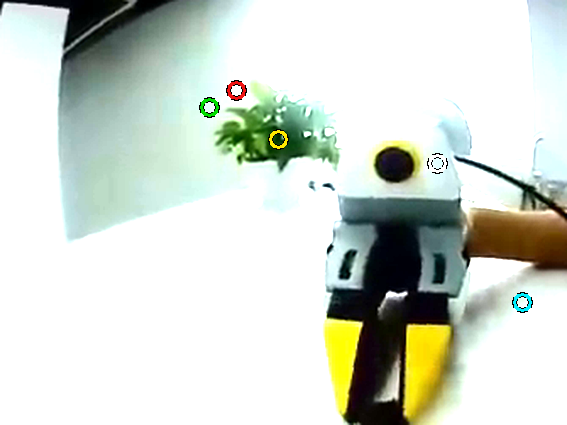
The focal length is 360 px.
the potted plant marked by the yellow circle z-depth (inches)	36.5
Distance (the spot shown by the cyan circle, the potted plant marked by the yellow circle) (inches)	30.1
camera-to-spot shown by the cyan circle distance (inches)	9.3
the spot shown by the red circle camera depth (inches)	103.1
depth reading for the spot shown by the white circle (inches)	7.7
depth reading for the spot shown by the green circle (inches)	106.1
